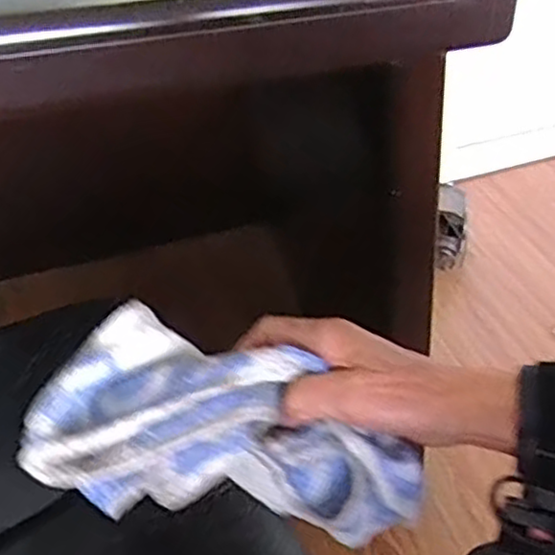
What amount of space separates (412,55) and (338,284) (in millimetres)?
930

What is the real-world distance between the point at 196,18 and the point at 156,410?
265 millimetres

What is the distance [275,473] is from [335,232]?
992 mm

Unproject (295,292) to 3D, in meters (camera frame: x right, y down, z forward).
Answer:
(0.040, 0.029, 1.456)

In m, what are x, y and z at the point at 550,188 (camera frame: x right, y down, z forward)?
(0.661, -0.214, 1.638)

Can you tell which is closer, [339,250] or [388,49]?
[388,49]

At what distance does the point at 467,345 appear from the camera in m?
1.257

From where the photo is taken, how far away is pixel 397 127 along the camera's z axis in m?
0.618

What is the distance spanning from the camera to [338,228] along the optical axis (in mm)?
1396

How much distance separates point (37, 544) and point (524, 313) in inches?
40.18

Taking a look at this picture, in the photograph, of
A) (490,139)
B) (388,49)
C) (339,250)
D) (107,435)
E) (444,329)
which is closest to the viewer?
(107,435)

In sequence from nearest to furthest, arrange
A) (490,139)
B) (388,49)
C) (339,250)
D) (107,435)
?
(107,435) → (388,49) → (339,250) → (490,139)

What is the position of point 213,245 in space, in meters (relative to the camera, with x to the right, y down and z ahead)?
(-0.122, -0.064, 1.424)

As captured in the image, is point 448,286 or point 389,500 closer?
point 389,500

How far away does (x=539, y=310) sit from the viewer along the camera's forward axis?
4.378 feet

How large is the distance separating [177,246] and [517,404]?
109.3cm

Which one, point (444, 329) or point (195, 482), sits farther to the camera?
point (444, 329)

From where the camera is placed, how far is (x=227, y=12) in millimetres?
488

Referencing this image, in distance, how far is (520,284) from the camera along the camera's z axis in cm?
140.7

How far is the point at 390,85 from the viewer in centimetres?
57.9

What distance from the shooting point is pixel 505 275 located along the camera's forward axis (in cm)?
142.7

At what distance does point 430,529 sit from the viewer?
3.337 feet

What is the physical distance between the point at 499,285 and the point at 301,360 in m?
1.086
